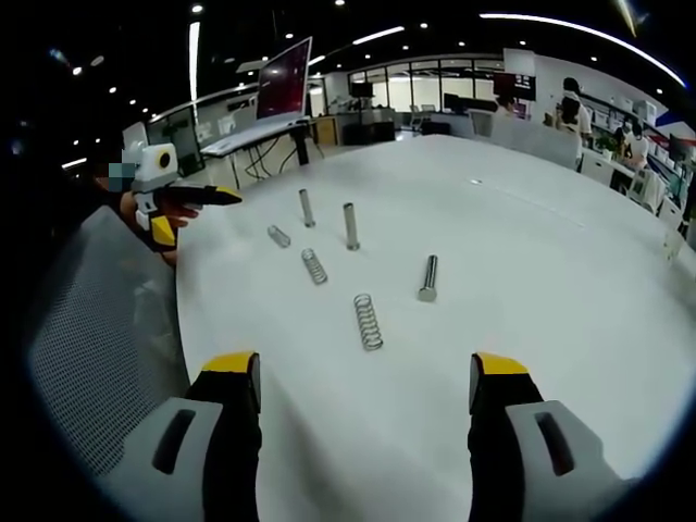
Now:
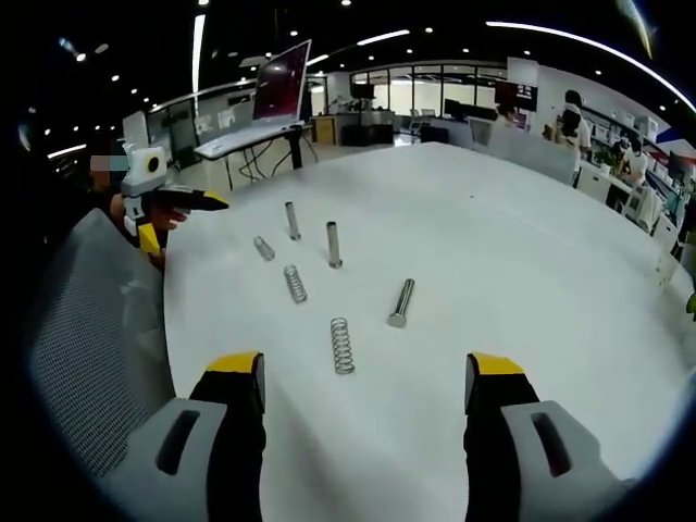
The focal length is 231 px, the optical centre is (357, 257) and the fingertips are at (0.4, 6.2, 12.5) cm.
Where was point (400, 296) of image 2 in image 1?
[426, 272]
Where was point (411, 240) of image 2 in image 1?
[427, 222]
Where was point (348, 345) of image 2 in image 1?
[375, 320]
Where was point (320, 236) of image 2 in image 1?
[335, 221]
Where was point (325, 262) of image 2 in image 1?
[343, 245]
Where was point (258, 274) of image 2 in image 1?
[274, 261]
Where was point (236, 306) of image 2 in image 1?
[254, 292]
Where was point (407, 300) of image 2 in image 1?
[433, 275]
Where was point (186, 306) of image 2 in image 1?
[201, 295]
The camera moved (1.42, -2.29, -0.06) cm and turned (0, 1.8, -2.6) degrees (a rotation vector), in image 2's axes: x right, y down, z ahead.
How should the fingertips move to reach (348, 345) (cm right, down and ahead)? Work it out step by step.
Match in image 1: (375, 320)
Lens distortion: too large to triangulate
Depth: about 19.8 cm
Right of the camera: about -0.8 cm
Down from the camera: about 8.0 cm
Offset = (right, down, depth) - fingertips = (-0.8, 8.0, 19.8) - (0.4, 6.2, 12.5) = (-1.2, 1.8, 7.3) cm
Would closing now pinch that exact spot? no
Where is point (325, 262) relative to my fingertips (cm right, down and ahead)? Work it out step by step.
Match in image 1: (343, 245)
Lens distortion: small
With the camera's turn undone = (343, 245) rotated by (0, -1.8, 2.6) degrees = (336, 244)
Shift in y = 244 - 262 = -18 px
Pixels from centre = 244 - 257 = -13 px
Depth = (focal length * move down - pixels from centre * move ahead) / shift = (231 * (-2.29) - (-13) * (-0.06)) / (-18) = (-528.99 - 0.78) / (-18) = -529.77 / (-18) = 29.4 cm
Right of the camera = (x - centre x) * depth / focal length = (325 - 357) * 29.4 / 231 = -4.1 cm
Down from the camera = (y - centre y) * depth / focal length = (262 - 257) * 29.4 / 231 = 0.6 cm
Offset = (right, down, depth) - fingertips = (-4.1, 0.6, 29.4) - (0.4, 6.2, 12.5) = (-4.5, -5.6, 16.9) cm
Would closing now pinch that exact spot? no
